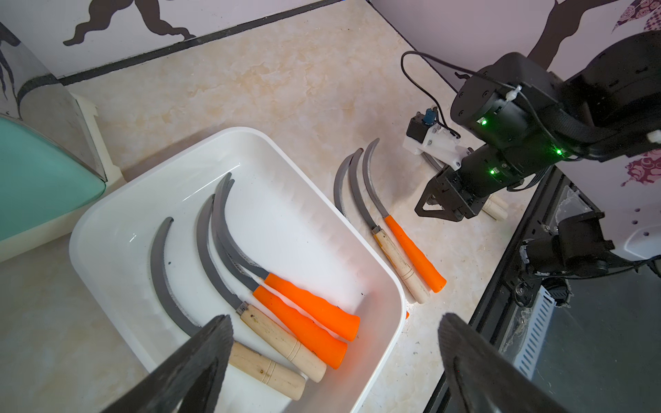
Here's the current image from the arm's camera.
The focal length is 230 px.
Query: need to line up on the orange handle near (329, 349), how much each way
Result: left 0.5 cm, down 21.7 cm
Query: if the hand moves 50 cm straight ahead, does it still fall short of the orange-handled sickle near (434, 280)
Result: no
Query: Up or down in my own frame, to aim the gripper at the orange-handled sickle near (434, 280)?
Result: down
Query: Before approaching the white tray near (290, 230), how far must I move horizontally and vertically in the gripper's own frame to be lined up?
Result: left 6.8 cm, down 12.2 cm
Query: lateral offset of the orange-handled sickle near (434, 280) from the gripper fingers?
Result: right 17.1 cm
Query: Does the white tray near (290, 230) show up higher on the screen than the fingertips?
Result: yes
